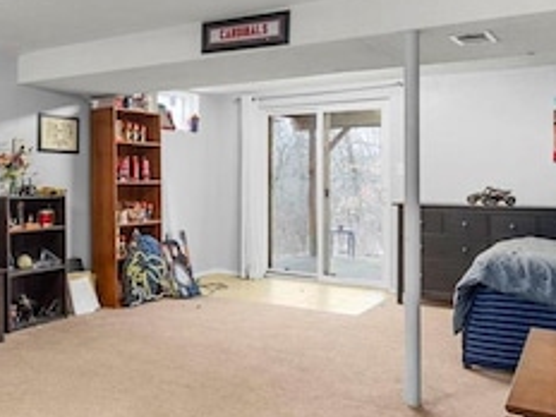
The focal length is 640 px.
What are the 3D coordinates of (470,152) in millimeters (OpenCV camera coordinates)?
(1853, -600, 7004)

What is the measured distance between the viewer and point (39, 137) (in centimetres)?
542

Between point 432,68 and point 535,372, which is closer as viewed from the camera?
point 535,372

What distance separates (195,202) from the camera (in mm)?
7713

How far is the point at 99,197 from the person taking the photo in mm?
5959

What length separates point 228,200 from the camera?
26.9 feet

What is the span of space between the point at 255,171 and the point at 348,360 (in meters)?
3.94

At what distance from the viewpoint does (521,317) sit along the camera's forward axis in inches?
178

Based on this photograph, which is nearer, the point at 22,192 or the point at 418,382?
the point at 418,382

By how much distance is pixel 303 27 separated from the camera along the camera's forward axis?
408 cm

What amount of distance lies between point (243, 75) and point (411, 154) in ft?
6.53

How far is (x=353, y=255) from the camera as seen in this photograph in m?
7.79

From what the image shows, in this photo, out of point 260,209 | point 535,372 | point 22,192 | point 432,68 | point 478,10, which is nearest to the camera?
point 535,372

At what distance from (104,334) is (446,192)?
3933 mm

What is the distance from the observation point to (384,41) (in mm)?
4101

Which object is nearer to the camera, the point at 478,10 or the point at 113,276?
the point at 478,10

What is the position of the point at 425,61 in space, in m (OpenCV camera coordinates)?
(1.11, -1.20, 5.39)

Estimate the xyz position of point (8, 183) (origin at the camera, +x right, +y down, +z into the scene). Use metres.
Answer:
(-2.25, -0.21, 4.95)

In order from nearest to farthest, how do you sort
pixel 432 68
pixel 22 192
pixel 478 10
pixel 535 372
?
pixel 535 372
pixel 478 10
pixel 22 192
pixel 432 68

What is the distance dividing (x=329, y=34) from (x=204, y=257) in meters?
4.47

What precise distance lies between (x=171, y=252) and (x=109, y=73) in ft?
7.96

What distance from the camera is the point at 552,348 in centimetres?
224

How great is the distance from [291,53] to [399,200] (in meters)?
3.26
